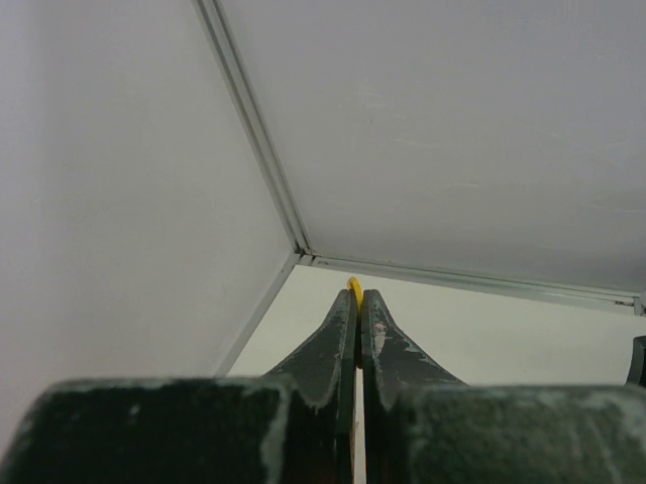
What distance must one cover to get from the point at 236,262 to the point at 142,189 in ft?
0.773

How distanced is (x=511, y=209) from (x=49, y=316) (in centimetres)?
64.8

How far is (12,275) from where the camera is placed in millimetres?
479

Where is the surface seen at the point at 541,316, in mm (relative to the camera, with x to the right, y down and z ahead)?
(352, 120, 669)

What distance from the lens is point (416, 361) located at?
84 mm

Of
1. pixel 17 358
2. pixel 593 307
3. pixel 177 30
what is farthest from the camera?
pixel 593 307

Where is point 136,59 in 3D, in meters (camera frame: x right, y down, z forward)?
(-0.234, -0.231, 0.576)

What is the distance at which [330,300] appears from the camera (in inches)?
31.90

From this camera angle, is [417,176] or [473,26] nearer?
[473,26]

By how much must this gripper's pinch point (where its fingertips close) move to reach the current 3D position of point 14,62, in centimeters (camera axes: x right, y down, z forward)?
(-31.5, -19.7, 31.0)

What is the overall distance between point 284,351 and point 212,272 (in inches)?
7.04

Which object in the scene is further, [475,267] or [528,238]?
[475,267]

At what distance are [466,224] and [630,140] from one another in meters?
0.278

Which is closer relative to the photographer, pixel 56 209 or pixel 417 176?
pixel 56 209

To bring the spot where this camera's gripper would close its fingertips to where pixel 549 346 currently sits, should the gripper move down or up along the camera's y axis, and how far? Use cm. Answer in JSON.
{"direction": "down", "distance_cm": 13.9}

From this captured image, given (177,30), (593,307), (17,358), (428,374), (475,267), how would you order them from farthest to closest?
(475,267)
(593,307)
(177,30)
(17,358)
(428,374)

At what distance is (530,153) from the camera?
1.988ft

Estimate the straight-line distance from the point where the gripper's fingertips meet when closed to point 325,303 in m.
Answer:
0.666

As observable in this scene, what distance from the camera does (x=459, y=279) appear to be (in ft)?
2.625

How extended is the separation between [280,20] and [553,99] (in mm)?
397

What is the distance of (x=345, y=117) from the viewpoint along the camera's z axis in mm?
701

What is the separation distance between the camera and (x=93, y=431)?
0.033 meters

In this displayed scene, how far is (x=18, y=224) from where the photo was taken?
0.479 metres

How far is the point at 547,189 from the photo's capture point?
63.2cm

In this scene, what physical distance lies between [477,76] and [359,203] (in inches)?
12.72

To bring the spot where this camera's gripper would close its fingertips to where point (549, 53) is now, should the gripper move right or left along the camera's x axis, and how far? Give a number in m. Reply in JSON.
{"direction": "right", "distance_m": 0.265}

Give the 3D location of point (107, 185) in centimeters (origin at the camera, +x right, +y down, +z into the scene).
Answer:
(-26.2, -7.0, 56.1)
